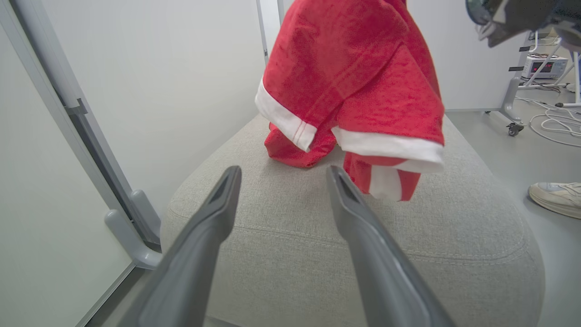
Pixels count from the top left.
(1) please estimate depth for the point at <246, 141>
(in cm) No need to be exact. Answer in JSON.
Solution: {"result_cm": 49}
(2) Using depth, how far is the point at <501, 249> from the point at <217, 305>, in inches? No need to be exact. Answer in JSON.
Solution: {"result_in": 16}
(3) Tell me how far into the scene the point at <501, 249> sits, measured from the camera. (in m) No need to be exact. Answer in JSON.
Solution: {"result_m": 0.23}
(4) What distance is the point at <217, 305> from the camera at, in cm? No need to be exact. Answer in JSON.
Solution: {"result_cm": 37}
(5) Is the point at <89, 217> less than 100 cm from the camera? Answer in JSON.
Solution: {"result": true}
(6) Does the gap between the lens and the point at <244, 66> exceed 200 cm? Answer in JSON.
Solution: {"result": false}
